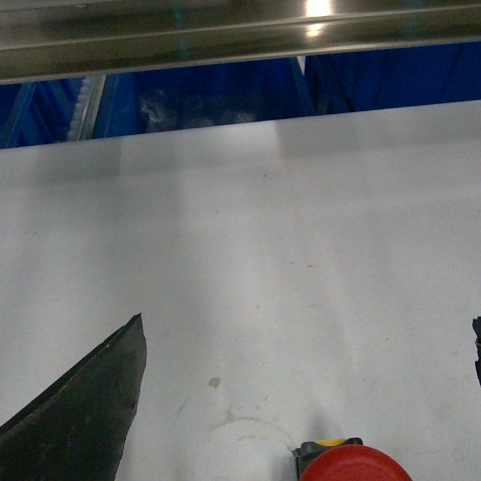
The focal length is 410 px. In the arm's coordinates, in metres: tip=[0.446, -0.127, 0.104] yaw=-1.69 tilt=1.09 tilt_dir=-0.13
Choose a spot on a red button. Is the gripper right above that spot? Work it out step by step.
Red button: pixel (350, 461)
Spot straight below the gripper: (296, 419)
Offset right in the picture ≈ 0.012 m
Offset up in the picture ≈ -0.024 m
Picture right, in the arm's axes = (cos(yaw), sin(yaw)) = (cos(-1.69), sin(-1.69)) = (-0.119, -0.993)
Picture up, in the arm's axes = (-sin(yaw), cos(yaw)) = (0.993, -0.119)
Move = offset right · picture right + offset up · picture up = 0.012 · (-0.119, -0.993) + (-0.024) · (0.993, -0.119) = (-0.025, -0.009) m
New position = tip + move = (0.446, -0.127) + (-0.025, -0.009) = (0.421, -0.136) m
Length of the move = √((-0.025)² + (-0.009)²) = 0.027 m
Lined up (within 0.02 m)? 0.027 ≥ 0.02, so no
